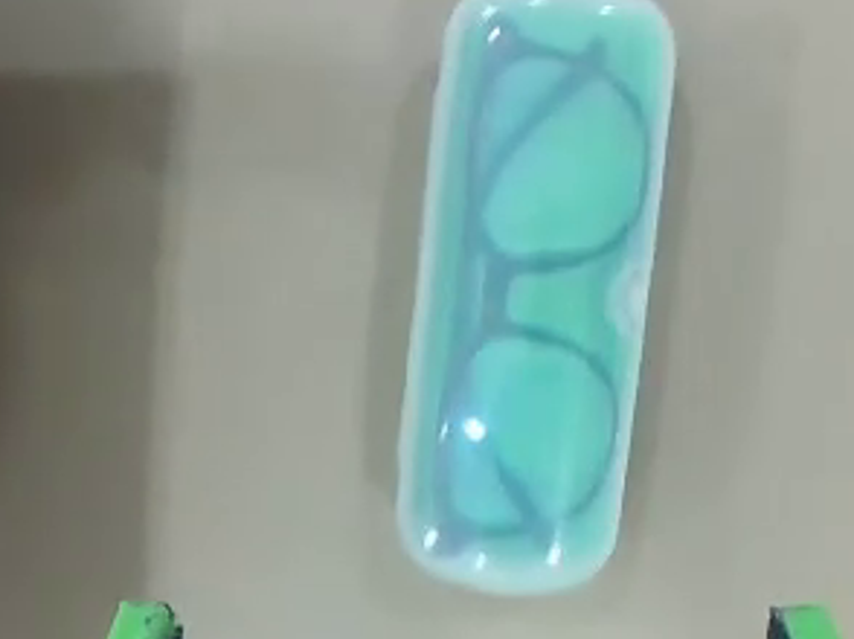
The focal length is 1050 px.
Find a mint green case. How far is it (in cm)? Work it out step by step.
Location: (553, 94)
Edge pixels: (418, 271), (646, 296)
Size in the image = sqrt((646 - 418)^2 + (296 - 271)^2) = 229 px
True size: about 6.1 cm
Depth = focal length * true size / size in the image = 1050 * 6.1 / 229 = 28.0 cm
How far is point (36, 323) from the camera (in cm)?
30.4
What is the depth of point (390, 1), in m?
0.281
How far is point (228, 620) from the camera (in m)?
0.314
